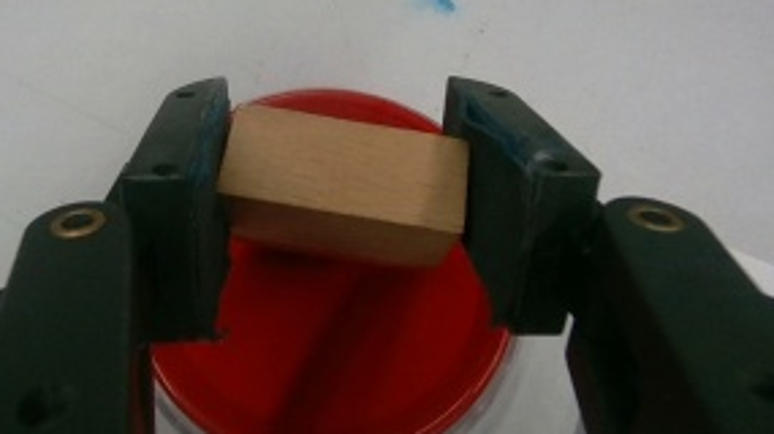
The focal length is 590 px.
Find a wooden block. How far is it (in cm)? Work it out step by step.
Position in the image: (343, 188)
Edge pixels: (333, 253), (354, 122)
Size in the image = sqrt((354 - 333)^2 + (253 - 122)^2) = 133 px
Actual size: about 2.1 cm
Distance from the camera = focal length * actual size / size in the image = 590 * 2.1 / 133 = 9.3 cm
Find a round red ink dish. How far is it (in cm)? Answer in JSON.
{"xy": [343, 381], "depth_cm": 10.6}
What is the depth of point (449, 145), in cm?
9.2
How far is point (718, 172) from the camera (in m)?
0.139
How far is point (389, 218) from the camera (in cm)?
8.6
